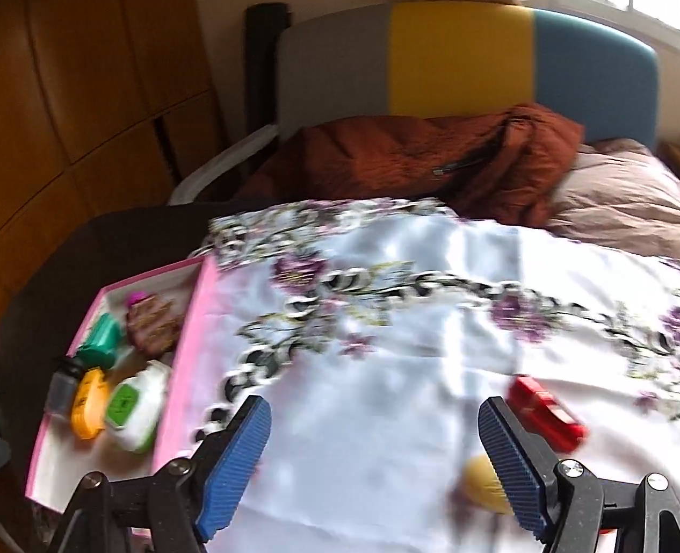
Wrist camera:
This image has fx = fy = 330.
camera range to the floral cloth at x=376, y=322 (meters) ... 0.280
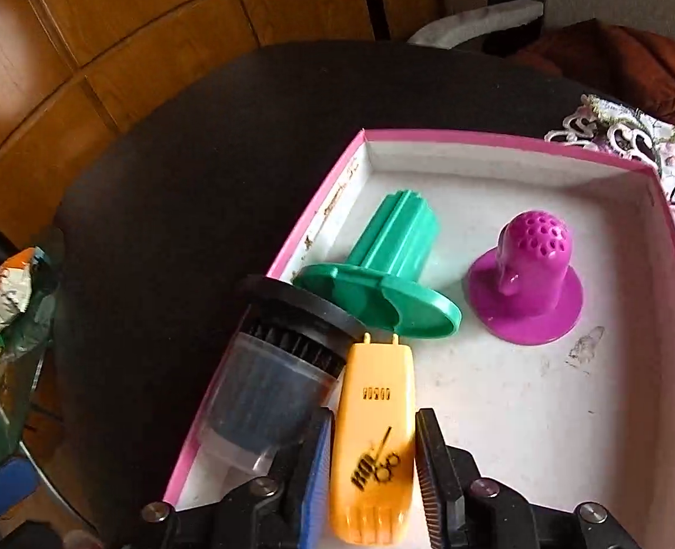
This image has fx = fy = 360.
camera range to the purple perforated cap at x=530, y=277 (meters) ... 0.127
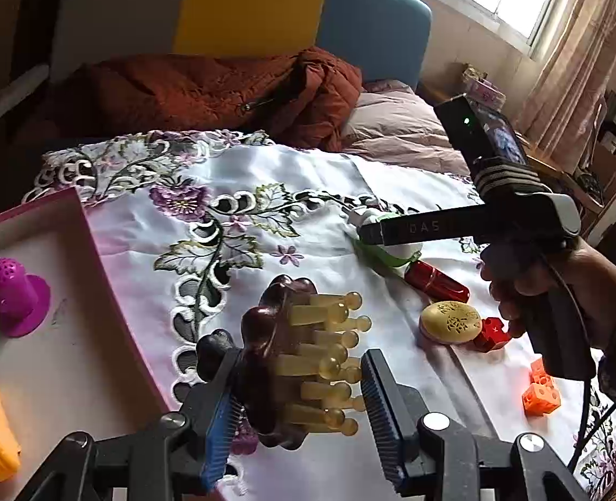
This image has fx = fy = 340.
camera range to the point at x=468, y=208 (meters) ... 0.193
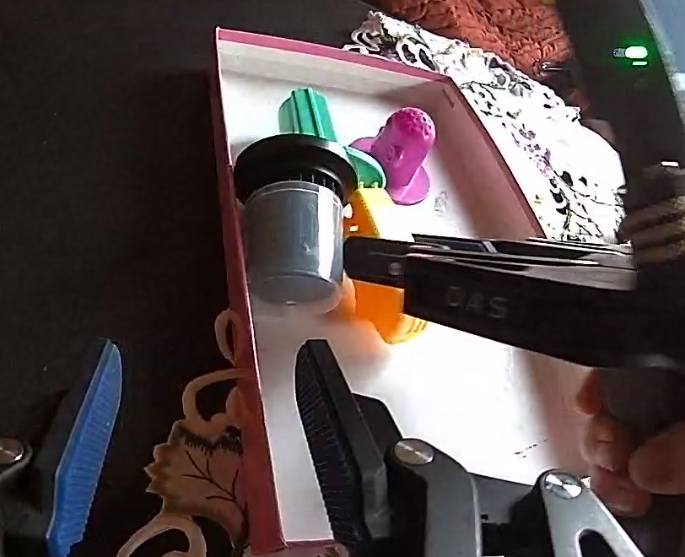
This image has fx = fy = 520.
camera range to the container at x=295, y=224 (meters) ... 0.206
